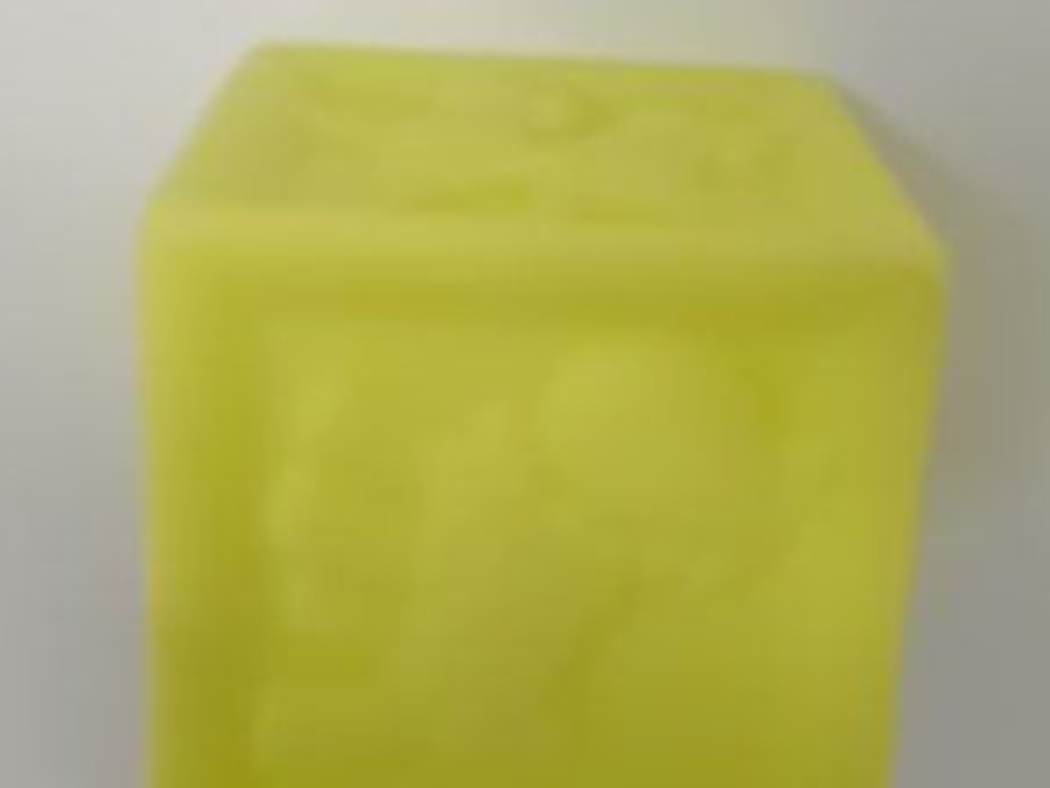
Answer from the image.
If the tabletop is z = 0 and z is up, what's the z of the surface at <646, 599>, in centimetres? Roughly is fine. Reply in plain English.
Measured up from the tabletop, the surface at <646, 599> is at 5 cm.
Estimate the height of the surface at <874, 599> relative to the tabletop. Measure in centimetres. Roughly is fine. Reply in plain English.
Measured up from the tabletop, the surface at <874, 599> is at 5 cm.
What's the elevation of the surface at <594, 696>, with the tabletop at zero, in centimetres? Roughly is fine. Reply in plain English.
Measured up from the tabletop, the surface at <594, 696> is at 5 cm.
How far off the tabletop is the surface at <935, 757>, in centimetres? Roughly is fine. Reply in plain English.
The surface at <935, 757> is 0 cm above the tabletop.
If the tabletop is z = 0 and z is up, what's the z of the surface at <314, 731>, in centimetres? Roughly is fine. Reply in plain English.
Measured up from the tabletop, the surface at <314, 731> is at 5 cm.
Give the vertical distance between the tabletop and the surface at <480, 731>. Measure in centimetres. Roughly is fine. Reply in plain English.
Relative to the tabletop, the height of the surface at <480, 731> is 5 cm.
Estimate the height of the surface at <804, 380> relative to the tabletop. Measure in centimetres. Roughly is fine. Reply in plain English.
The surface at <804, 380> is 5 cm above the tabletop.
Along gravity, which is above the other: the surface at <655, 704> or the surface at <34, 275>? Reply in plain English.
The one that's higher is the surface at <655, 704>.
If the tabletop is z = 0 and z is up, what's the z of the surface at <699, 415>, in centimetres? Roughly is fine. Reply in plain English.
Measured up from the tabletop, the surface at <699, 415> is at 5 cm.
